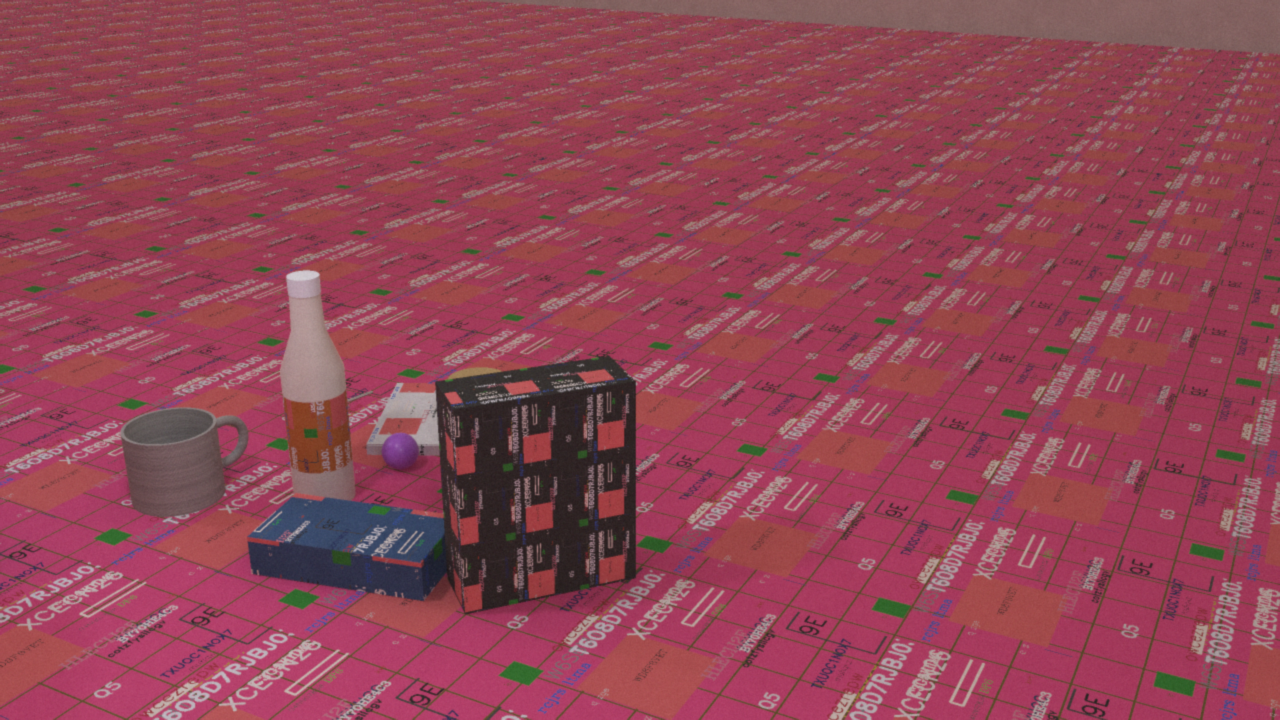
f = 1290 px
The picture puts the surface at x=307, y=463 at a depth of one hundred twenty-four centimetres.
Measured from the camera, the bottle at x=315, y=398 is one hundred twenty-two centimetres away.
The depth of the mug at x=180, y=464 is one hundred twenty-three centimetres.
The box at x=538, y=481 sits one hundred seven centimetres from the camera.
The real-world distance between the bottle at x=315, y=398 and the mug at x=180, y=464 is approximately fifteen centimetres.
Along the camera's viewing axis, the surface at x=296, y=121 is three hundred one centimetres out.
